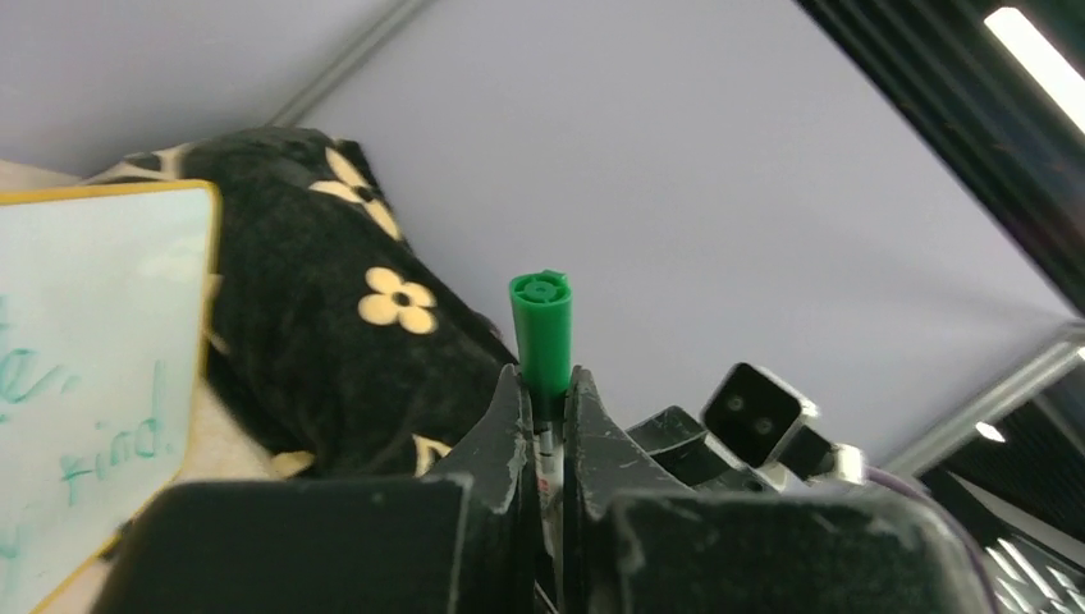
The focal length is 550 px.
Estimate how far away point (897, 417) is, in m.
0.815
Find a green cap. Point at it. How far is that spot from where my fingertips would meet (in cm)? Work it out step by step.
Where the fingertips would meet: at (551, 379), depth ≈ 14.9 cm
Green cap: at (540, 293), depth ≈ 12.1 cm
Forward = object depth − fingertip depth = 12.1 − 14.9 = -2.8 cm
Right of the fingertips ≈ -0.2 cm
Down from the fingertips ≈ -2.2 cm
Total distance = √(forward² + right² + down²) = √((-2.8)² + (-0.2)² + (-2.2)²) = 3.6 cm
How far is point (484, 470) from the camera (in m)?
0.084
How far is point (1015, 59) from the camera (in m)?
1.943
